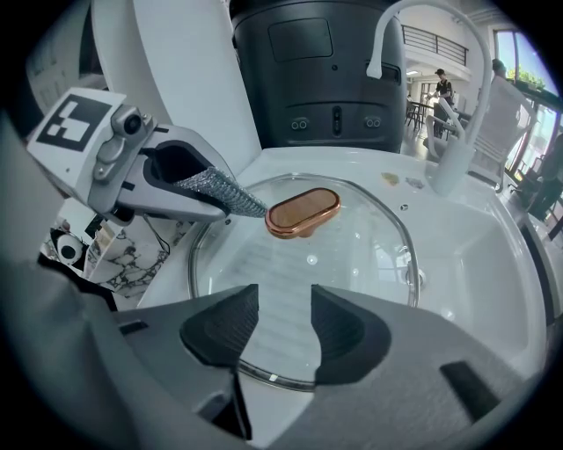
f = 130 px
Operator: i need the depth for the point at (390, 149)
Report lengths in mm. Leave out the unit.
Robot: 370
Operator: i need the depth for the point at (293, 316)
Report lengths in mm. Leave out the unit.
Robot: 136
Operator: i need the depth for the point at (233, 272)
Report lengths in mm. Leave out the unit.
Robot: 177
